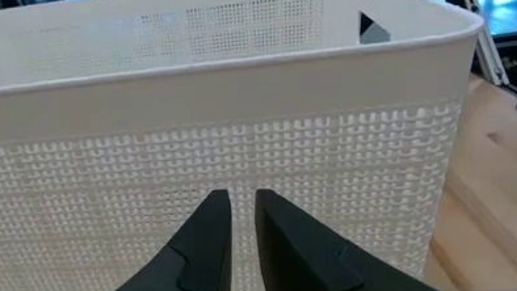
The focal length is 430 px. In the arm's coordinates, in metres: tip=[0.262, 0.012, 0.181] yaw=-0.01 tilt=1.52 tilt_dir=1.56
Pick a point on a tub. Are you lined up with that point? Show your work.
Tub: pixel (171, 152)
Where the gripper would land if it went straight down: below the picture
Error right in the picture ≈ -0.024 m
Error up in the picture ≈ 0.065 m
Picture right, in the arm's axes = (cos(yaw), sin(yaw)) = (cos(-0.01), sin(-0.01)) = (1.000, -0.010)
Picture up, in the arm's axes = (-sin(yaw), cos(yaw)) = (0.010, 1.000)
Move = error right * picture right + error up * picture up = -0.024 * (1.000, -0.010) + 0.065 * (0.010, 1.000) = (-0.023, 0.065) m
Target = tip + move = (0.262, 0.012) + (-0.023, 0.065) = (0.239, 0.077) m
Length of the move = sqrt((-0.023)^2 + 0.065^2) = 0.069 m
Lined up (within 0.02 m)? 0.069 >= 0.02, so no
